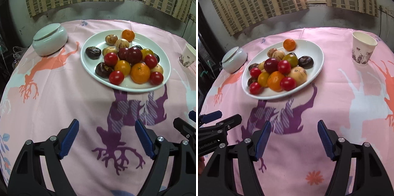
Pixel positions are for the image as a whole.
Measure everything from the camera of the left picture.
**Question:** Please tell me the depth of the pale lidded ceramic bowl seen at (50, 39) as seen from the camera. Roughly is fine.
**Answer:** 22 cm

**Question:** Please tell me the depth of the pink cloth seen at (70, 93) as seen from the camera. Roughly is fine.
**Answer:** 20 cm

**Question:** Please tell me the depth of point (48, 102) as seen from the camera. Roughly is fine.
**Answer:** 20 cm

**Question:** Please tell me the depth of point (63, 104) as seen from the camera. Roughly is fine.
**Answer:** 20 cm

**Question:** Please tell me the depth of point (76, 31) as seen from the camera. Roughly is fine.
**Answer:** 31 cm

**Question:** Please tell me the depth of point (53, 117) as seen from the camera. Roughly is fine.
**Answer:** 19 cm

